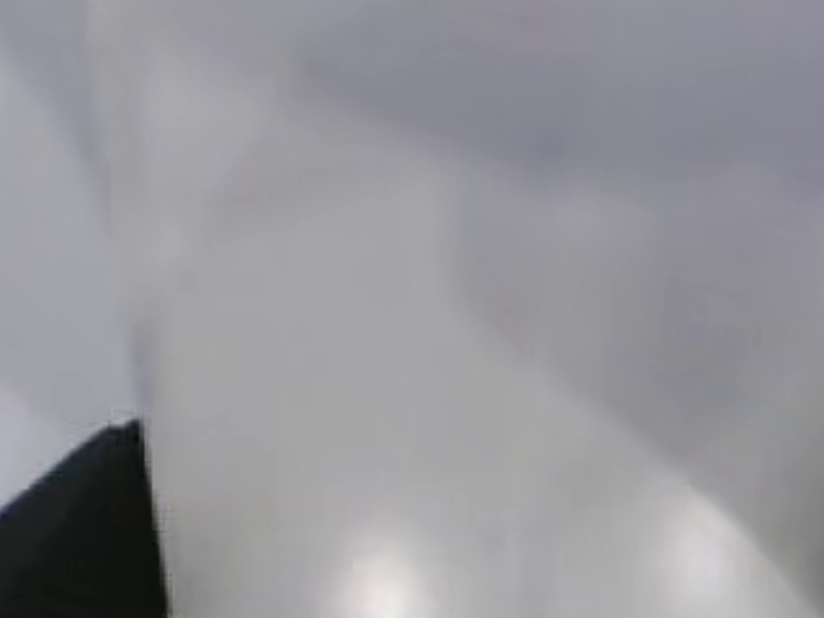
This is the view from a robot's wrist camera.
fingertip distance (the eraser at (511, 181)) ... 36 mm
